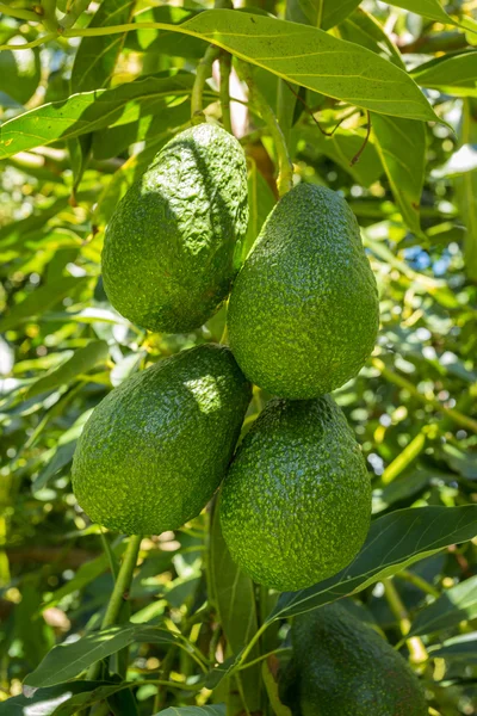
(1) Please estimate how far the drooping leaf located at (234, 609) lies from the green avocado located at (304, 298). Give it in centimetres.
Solution: The green avocado located at (304, 298) lies at a distance from the drooping leaf located at (234, 609) of about 20.4cm.
(2) What is the depth value of the green avocado located at (304, 298)? Give it in centimetres.
Solution: The scene depth at the green avocado located at (304, 298) is 54.5cm.
(3) the depth at the dark green leaf located at (92, 652)? Give it in centimetres.
Solution: The dark green leaf located at (92, 652) sits 59.2cm from the camera.
(4) For this image, determine the depth of the drooping leaf located at (234, 609). Give it in centimetres.
Solution: The drooping leaf located at (234, 609) sits 65.9cm from the camera.
